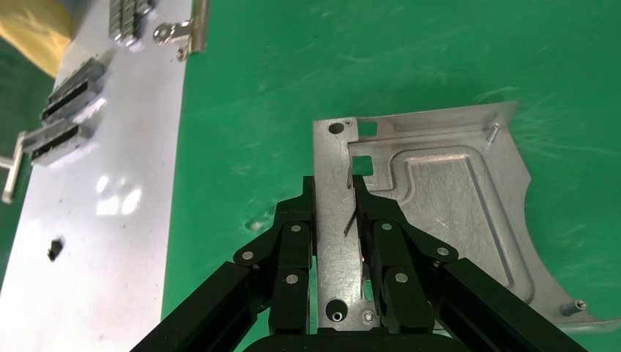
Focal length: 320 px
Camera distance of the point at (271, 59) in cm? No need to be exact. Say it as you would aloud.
Twenty-six centimetres.
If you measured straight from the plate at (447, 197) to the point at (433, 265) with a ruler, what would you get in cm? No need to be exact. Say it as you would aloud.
Eight centimetres.
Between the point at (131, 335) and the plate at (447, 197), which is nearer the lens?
The plate at (447, 197).
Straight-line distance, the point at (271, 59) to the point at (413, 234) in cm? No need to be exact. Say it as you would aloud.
Twenty centimetres.
